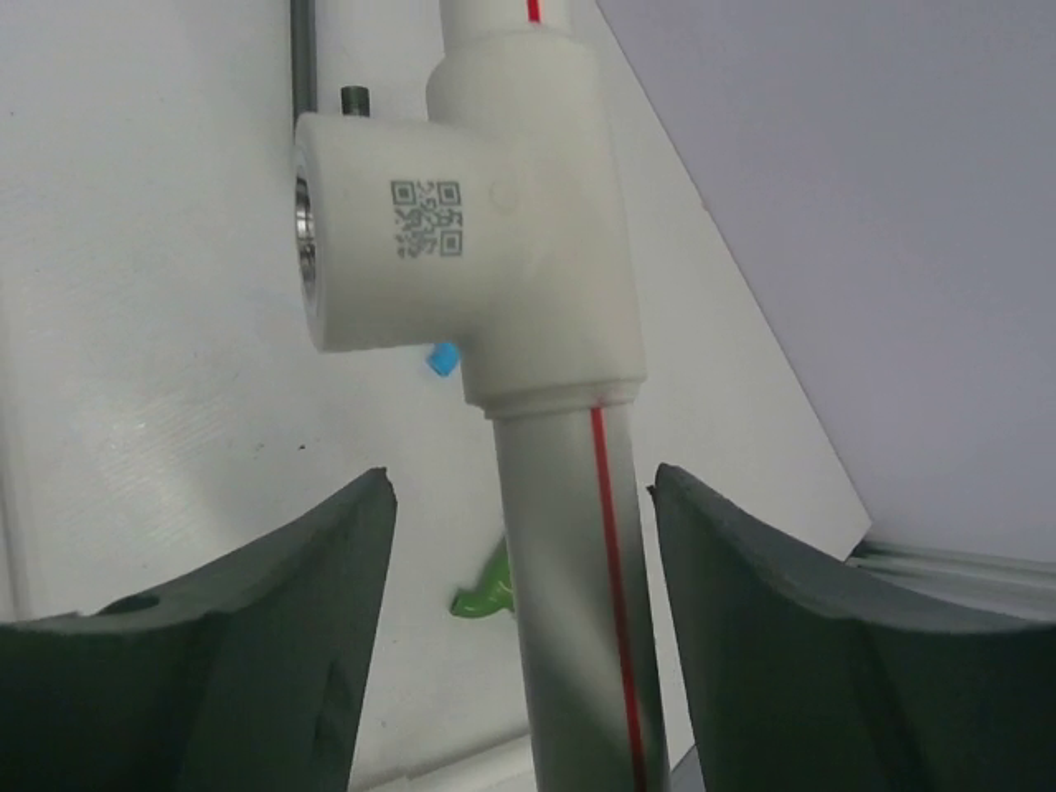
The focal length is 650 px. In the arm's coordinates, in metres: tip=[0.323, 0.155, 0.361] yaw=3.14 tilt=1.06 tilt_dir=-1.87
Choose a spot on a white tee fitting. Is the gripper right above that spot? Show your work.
White tee fitting: at (471, 226)
Going straight down, the gripper lands at: (524, 481)
Error right in the image ≈ -0.034 m
Error up in the image ≈ 0.036 m
Image right, in the arm's axes = (cos(yaw), sin(yaw)) = (cos(3.14), sin(3.14)) = (-1.000, 0.002)
Image up, in the arm's axes = (-sin(yaw), cos(yaw)) = (-0.002, -1.000)
Move = error right × image right + error up × image up = -0.034 × (-1.000, 0.002) + 0.036 × (-0.002, -1.000) = (0.034, -0.036) m
Target = tip + move = (0.323, 0.155) + (0.034, -0.036) = (0.357, 0.119) m
Distance to move = √(0.034² + (-0.036)²) = 0.050 m
Lined up (within 0.02 m)? 0.050 ≥ 0.02, so no
